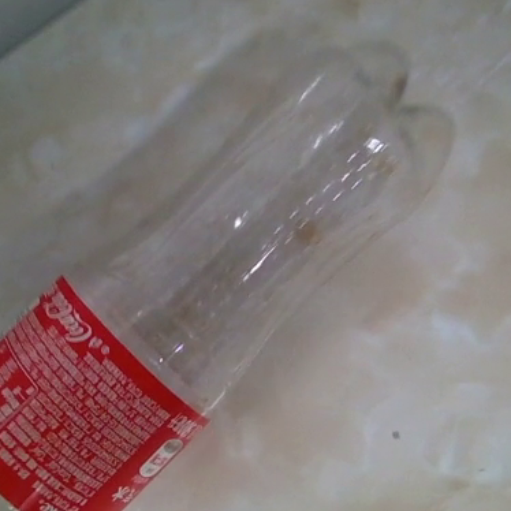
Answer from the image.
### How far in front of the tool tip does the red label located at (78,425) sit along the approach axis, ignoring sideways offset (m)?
Roughly 0.032 meters.

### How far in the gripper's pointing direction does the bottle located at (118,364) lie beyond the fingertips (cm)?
Something like 4.0 centimeters.

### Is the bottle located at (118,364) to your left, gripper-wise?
yes

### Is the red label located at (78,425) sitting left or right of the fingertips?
Should be left.

